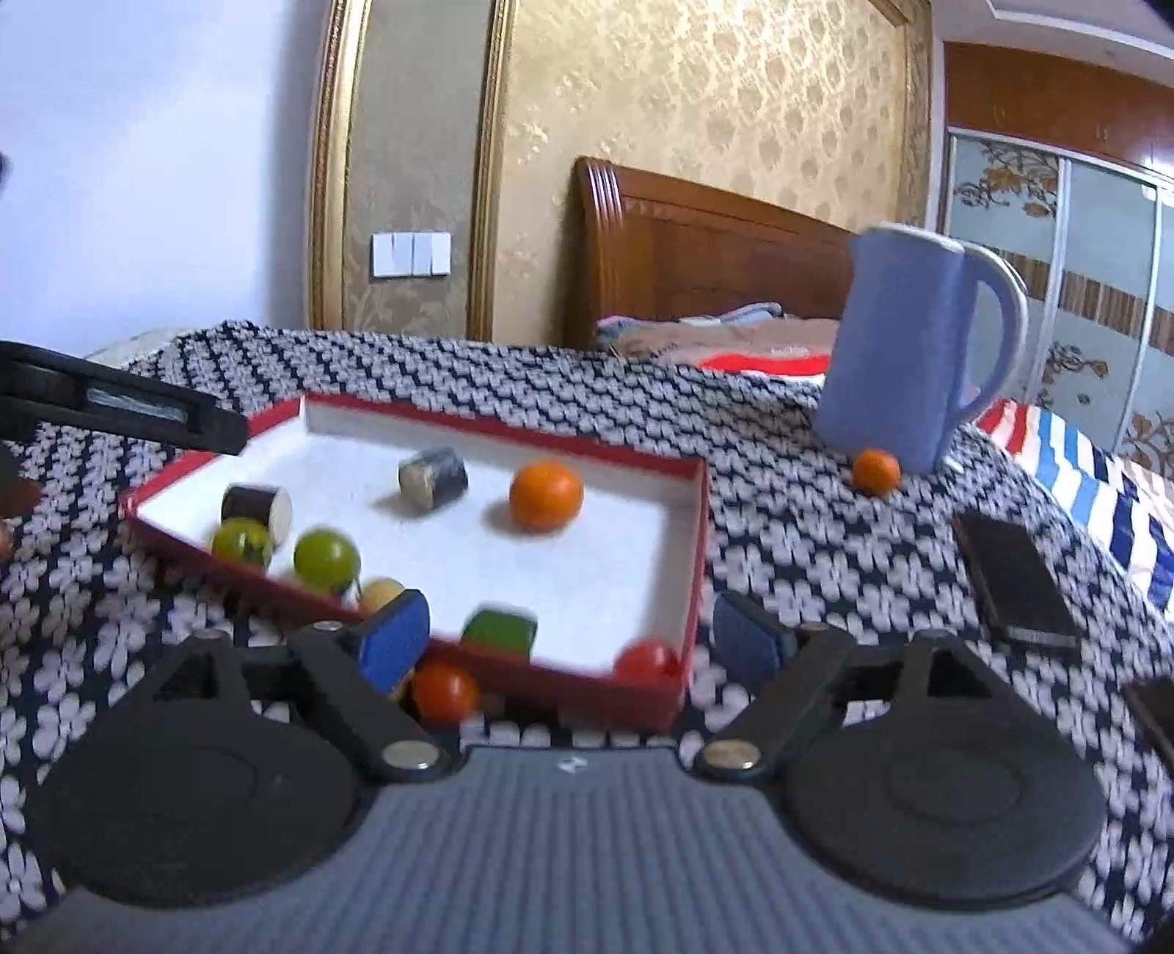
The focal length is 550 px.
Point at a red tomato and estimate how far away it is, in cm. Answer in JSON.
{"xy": [446, 693], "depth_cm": 19.1}
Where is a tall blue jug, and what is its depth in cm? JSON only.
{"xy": [894, 382], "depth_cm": 44.7}
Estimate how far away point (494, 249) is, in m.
1.17
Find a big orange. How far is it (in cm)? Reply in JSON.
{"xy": [544, 492], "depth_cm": 31.1}
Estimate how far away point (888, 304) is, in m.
0.44
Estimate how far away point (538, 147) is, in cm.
116.5
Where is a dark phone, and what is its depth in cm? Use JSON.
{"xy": [1021, 601], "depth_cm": 26.2}
